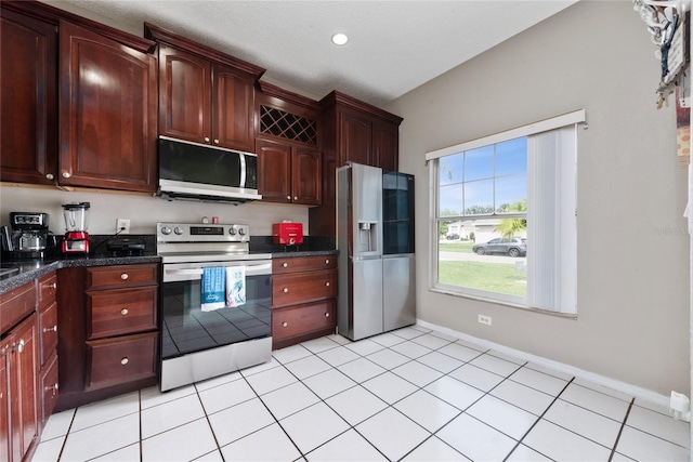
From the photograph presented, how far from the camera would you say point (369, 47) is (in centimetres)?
252

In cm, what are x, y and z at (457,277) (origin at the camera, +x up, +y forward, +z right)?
(-50, 299, 120)

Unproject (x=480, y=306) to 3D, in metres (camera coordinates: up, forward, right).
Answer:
(-0.74, 2.69, 1.31)

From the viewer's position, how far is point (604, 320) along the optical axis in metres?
1.99

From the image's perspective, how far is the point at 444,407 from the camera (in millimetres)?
1728

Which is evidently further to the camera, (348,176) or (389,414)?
(348,176)

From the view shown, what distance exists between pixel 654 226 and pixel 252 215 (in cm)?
324

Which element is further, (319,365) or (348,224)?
(348,224)

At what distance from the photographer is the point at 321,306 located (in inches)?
112

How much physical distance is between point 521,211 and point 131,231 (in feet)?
11.1

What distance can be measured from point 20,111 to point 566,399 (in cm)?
398

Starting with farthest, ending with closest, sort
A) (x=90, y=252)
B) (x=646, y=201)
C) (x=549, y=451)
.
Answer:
1. (x=90, y=252)
2. (x=646, y=201)
3. (x=549, y=451)

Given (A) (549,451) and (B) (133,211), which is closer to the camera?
(A) (549,451)

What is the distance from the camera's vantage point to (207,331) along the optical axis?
207 cm

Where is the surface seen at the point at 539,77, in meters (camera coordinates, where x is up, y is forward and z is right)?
(1.29, 2.31, 1.62)

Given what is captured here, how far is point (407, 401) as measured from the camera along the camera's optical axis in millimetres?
1782

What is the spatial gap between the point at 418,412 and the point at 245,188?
2.19m

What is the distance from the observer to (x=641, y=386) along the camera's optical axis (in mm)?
1827

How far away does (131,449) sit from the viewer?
4.55 feet

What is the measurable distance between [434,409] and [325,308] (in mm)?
1428

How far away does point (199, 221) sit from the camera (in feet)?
8.66

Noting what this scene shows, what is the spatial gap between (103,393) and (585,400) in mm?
3133

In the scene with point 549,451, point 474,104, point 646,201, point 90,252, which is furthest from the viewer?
point 474,104
